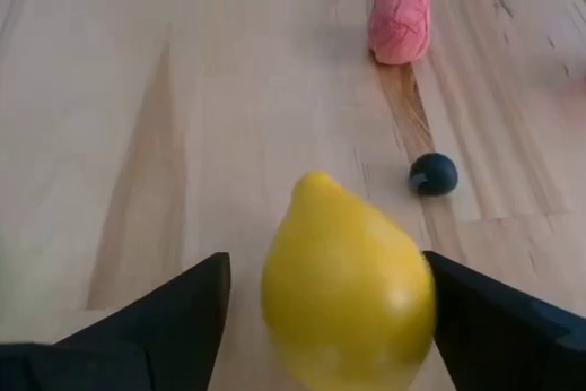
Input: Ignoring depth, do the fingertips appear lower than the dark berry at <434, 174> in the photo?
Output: yes
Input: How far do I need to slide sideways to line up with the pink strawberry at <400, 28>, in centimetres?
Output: 3.0 right
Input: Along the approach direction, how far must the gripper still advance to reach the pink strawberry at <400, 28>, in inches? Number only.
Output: 2.3
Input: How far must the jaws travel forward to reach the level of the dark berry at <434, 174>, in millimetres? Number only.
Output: 23
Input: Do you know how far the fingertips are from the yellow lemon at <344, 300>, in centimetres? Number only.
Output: 3.7
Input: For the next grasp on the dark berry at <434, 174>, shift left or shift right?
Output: right
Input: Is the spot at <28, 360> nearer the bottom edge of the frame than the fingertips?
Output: yes
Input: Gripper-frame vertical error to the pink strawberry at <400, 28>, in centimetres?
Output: 7.0 up
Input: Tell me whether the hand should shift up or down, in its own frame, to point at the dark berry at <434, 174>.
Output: up
